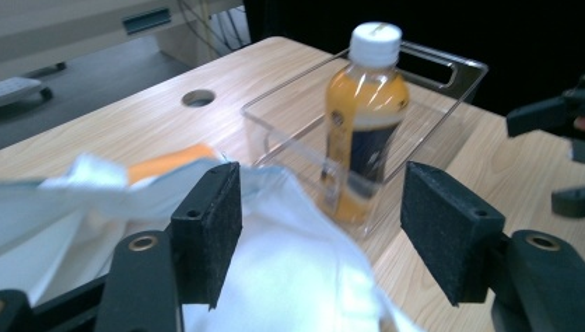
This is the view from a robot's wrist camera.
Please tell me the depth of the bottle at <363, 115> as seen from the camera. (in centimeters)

20.4 cm.

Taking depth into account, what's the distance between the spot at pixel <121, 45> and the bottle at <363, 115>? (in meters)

I'd say 2.350 m.

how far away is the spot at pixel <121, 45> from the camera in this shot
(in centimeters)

205.4 cm or so.

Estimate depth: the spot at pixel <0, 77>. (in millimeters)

Looks like 1074 mm.

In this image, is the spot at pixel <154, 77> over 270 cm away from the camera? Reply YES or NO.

NO

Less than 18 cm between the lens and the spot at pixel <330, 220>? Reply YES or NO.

NO

